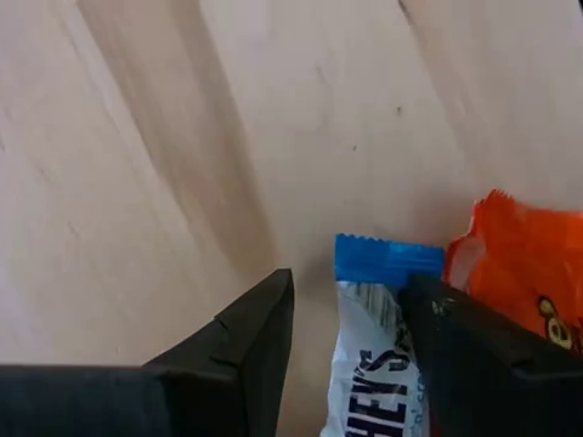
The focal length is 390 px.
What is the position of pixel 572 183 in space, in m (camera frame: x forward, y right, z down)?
(0.116, 0.087, -0.011)

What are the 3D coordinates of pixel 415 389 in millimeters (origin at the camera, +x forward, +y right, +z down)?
(102, 33, 45)

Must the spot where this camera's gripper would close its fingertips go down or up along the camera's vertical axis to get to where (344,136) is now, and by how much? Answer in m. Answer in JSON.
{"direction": "up", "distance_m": 0.044}

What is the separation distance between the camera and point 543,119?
0.376ft

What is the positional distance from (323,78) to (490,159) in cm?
5.5

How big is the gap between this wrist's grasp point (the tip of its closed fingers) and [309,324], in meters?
0.018

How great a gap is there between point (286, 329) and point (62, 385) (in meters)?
0.057

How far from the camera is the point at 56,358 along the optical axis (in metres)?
0.115

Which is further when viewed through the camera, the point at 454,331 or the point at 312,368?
the point at 312,368

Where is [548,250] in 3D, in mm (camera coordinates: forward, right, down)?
(101, 70, 9)

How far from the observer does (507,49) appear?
113 mm

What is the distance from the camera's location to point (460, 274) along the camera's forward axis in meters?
0.100

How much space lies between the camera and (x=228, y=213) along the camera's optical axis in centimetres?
11.4

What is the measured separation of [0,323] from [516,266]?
142 mm

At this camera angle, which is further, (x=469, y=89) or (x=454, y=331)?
(x=469, y=89)

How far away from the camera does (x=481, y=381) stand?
0.065 m

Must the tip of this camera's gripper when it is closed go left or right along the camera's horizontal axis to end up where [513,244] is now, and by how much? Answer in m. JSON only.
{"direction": "right", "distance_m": 0.041}

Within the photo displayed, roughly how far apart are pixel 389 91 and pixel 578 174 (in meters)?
0.065

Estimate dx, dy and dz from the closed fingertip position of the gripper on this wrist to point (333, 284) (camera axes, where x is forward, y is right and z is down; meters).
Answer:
(0.007, -0.005, 0.000)

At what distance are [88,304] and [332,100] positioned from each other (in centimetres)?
9.0

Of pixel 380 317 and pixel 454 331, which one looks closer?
pixel 454 331

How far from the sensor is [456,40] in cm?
11.3

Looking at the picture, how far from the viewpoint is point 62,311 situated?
0.375 ft

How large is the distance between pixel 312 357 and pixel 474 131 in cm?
8.3

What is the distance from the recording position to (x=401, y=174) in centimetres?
11.4
